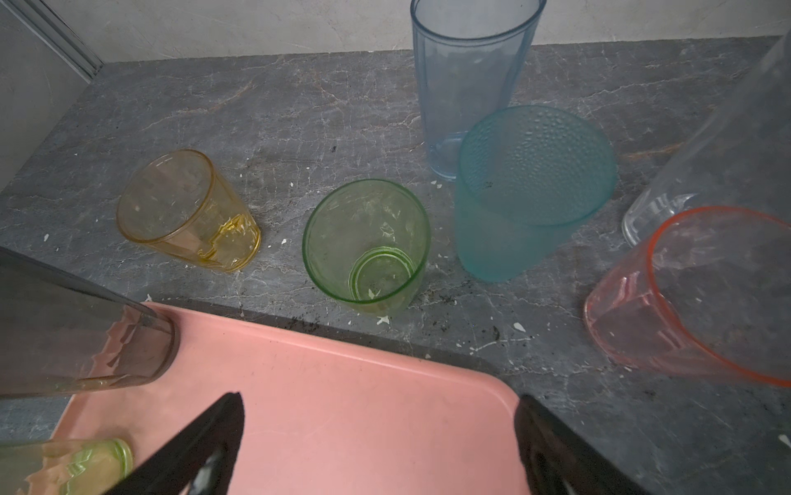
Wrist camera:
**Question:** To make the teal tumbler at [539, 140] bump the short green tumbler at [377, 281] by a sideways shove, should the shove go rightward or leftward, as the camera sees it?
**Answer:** Leftward

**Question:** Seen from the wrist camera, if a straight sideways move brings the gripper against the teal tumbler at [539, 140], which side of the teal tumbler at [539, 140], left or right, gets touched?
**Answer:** Left

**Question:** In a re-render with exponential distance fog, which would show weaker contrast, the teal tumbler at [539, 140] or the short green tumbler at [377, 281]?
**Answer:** The short green tumbler

